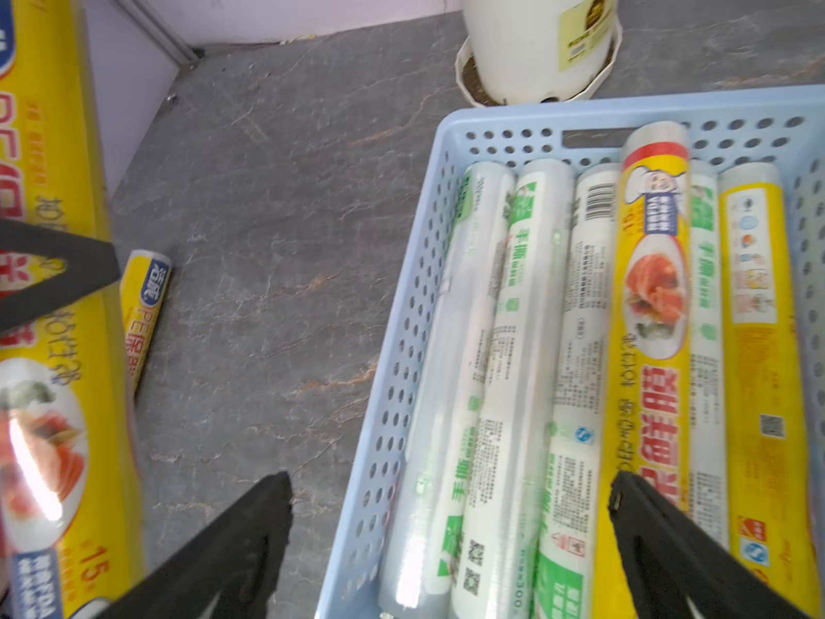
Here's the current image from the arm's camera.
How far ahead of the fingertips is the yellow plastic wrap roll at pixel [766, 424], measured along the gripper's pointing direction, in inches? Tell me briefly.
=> Looks like 3.2 in.
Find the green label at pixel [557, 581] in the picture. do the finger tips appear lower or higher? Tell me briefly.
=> The finger tips are higher in the picture.
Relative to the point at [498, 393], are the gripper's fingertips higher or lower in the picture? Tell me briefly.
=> The gripper's fingertips are lower in the picture.
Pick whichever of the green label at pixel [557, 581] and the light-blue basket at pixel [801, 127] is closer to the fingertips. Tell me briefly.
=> Looks like the green label.
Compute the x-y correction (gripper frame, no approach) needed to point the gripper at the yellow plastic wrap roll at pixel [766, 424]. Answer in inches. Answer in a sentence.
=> It's 6.9 in to the right and 2.1 in down.
